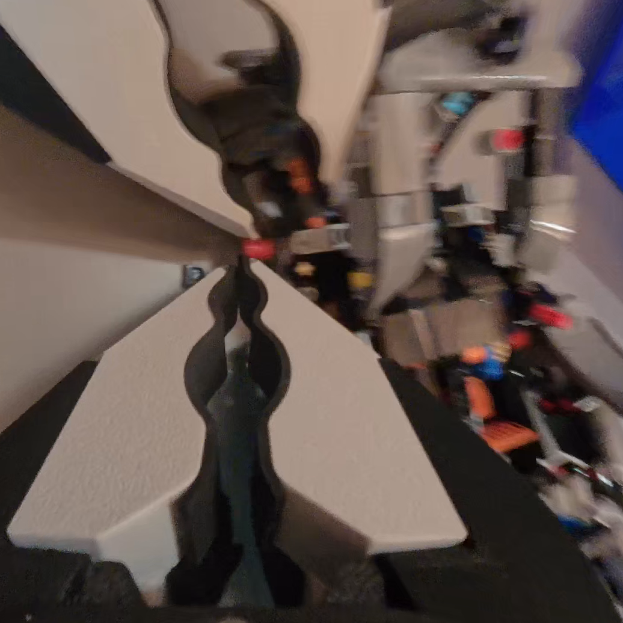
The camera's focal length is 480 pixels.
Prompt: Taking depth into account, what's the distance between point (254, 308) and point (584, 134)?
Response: 22.3 cm.

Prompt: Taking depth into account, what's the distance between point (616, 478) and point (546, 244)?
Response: 7.9 cm.

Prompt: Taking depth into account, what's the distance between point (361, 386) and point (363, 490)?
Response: 2.2 cm.

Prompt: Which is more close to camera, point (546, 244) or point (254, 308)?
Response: Point (254, 308).

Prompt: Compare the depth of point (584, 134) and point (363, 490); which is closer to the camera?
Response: Point (363, 490).

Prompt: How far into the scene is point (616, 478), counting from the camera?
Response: 17.0 cm.

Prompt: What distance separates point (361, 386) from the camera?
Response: 9.1 cm.

